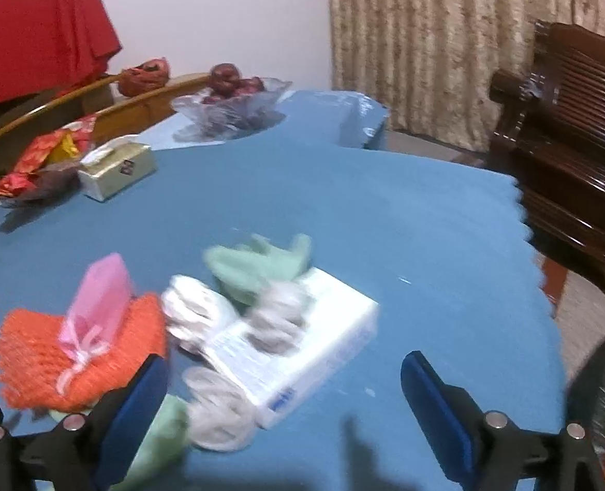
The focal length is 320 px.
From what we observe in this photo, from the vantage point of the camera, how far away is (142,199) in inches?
16.74

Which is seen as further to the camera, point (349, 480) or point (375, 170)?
point (375, 170)

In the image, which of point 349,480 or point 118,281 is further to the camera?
point 118,281

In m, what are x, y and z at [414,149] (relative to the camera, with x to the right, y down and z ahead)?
(0.707, -0.609, 1.865)

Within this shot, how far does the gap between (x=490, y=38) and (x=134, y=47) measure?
200.3cm

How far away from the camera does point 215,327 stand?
18.6 cm

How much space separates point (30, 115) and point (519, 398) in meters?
1.38

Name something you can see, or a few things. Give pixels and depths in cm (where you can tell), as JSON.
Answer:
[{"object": "orange net", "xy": [30, 354]}, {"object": "dark wooden chair", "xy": [585, 122]}, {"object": "white box", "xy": [304, 347], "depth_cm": 17.6}]

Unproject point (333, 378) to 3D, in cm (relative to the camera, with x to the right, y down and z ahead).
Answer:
(2.1, 8.5, 19.1)

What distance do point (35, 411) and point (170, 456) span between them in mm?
142

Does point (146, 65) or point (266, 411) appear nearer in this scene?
point (266, 411)

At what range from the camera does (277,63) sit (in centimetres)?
194.4

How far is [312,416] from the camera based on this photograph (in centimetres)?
17.1

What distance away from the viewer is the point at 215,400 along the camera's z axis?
0.491 ft

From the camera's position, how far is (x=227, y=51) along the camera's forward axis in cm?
165.3

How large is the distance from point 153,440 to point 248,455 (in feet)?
0.18

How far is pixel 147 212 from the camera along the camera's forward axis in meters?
0.39

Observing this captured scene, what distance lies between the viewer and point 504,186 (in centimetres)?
36.4
